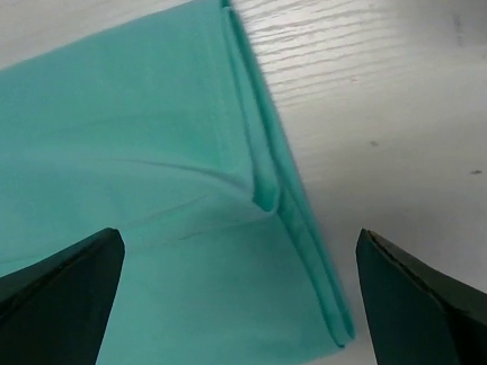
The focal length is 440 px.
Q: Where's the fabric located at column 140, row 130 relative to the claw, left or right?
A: left
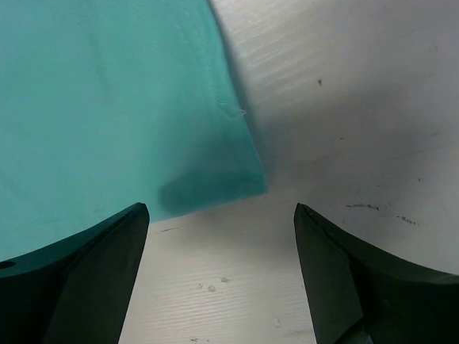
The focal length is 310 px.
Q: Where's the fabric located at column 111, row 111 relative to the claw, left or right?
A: left
